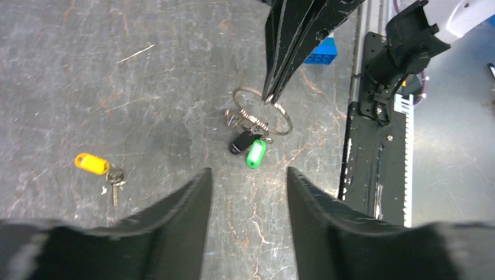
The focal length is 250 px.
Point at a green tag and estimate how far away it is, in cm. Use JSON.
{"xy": [255, 154], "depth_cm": 38.9}
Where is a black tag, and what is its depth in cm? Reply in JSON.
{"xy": [240, 142], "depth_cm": 39.8}
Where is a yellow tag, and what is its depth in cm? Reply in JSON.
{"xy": [91, 164], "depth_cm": 35.7}
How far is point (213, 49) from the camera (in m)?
0.456
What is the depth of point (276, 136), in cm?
42.8
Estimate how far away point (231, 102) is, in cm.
43.1
